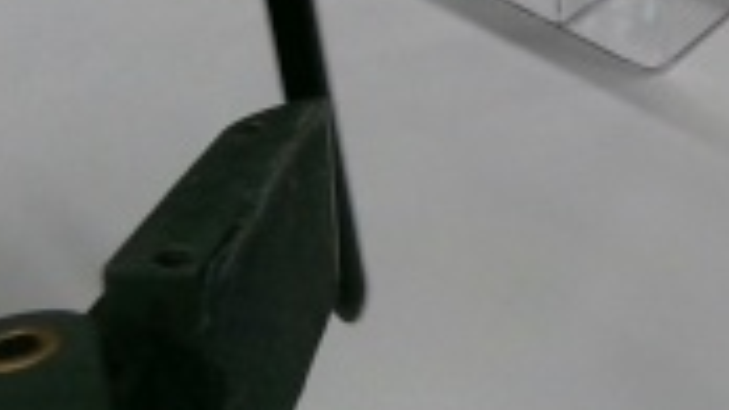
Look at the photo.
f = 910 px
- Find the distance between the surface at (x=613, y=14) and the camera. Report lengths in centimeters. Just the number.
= 28.8
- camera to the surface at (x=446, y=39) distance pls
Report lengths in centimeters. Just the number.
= 32.5
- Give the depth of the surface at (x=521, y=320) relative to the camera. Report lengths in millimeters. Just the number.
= 240
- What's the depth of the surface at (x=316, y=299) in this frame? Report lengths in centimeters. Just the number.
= 10.0
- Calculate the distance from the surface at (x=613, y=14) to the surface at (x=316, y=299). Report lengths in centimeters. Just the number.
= 21.9
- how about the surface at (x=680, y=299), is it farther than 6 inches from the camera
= Yes
